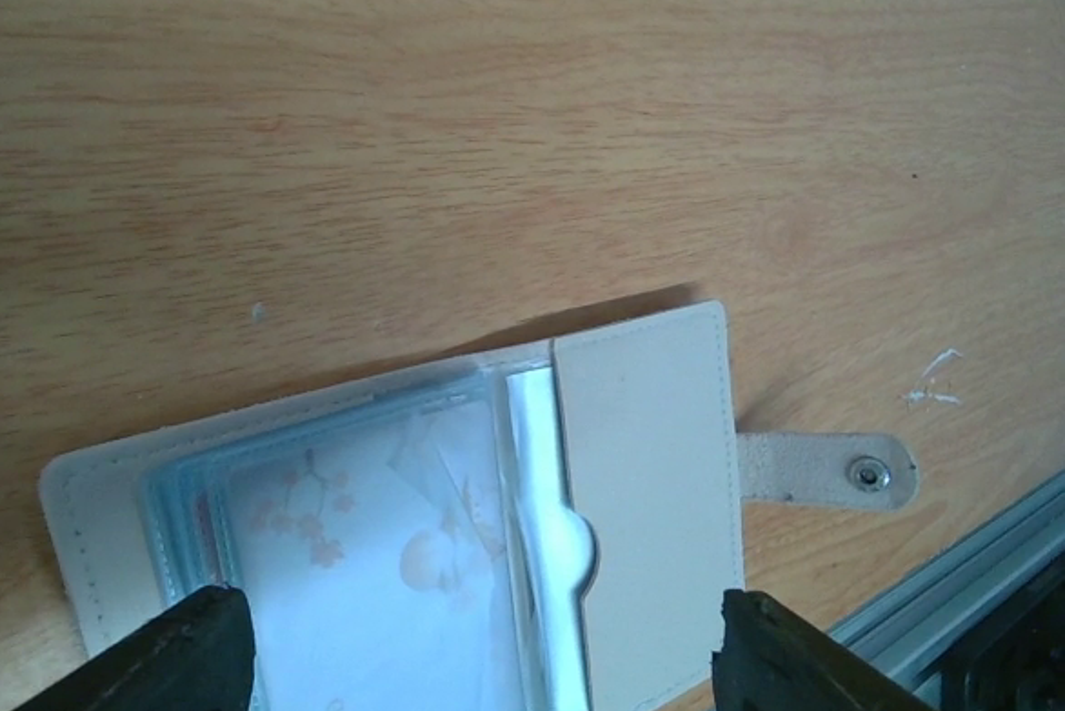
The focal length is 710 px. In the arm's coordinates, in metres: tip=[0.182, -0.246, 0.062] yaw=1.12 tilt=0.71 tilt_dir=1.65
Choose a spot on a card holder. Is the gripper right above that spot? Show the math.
Card holder: at (480, 550)
Where the gripper would land: (346, 540)
Error right in the picture: about 0.030 m
Error up in the picture: about -0.008 m
Picture right, in the arm's axes = (cos(yaw), sin(yaw)) = (cos(1.12), sin(1.12)) = (0.436, 0.900)
Picture up, in the arm's axes = (-sin(yaw), cos(yaw)) = (-0.900, 0.436)
Move = error right * picture right + error up * picture up = 0.030 * (0.436, 0.900) + (-0.008) * (-0.900, 0.436) = (0.020, 0.024) m
Goal = tip + move = (0.182, -0.246) + (0.020, 0.024) = (0.202, -0.222) m
Distance to move = sqrt(0.020^2 + 0.024^2) = 0.031 m
Lined up (within 0.02 m)? 0.031 >= 0.02, so no
